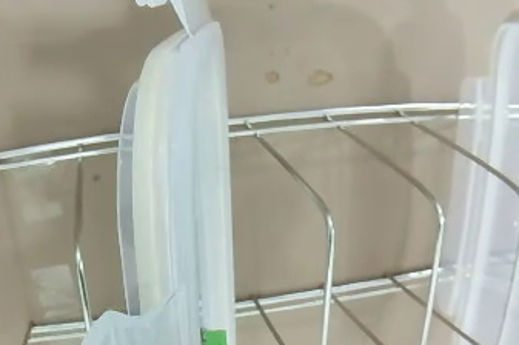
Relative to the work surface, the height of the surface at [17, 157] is 0.0 in.
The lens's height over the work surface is 9.5 in.
